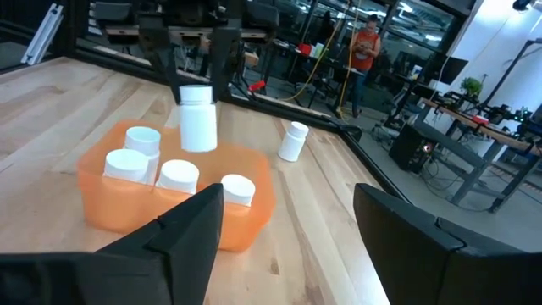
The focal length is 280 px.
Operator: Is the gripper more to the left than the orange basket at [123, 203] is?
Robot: Nope
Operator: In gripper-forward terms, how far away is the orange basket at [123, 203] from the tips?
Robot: 116 mm
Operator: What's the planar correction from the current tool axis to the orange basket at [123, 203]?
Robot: Left: 139 mm / down: 73 mm
